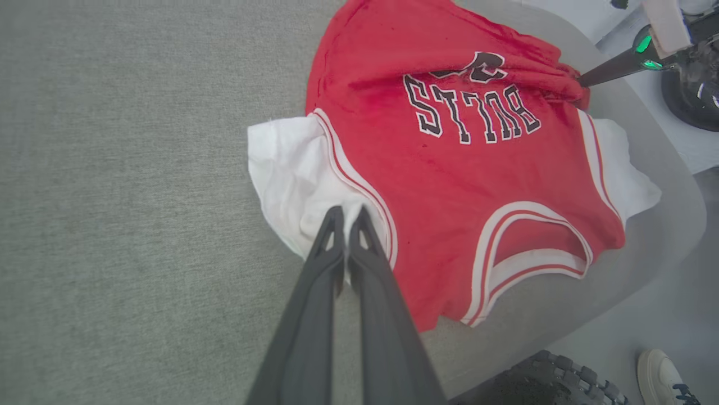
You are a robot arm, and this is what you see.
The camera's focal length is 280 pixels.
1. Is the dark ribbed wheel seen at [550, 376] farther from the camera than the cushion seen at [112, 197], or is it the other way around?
dark ribbed wheel
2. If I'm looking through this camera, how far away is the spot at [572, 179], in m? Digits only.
0.273
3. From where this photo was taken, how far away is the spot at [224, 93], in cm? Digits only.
19.9
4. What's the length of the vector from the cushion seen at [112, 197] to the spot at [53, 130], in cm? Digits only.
5.9
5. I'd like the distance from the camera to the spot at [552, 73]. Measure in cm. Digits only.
30.7
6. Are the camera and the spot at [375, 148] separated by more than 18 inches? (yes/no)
No
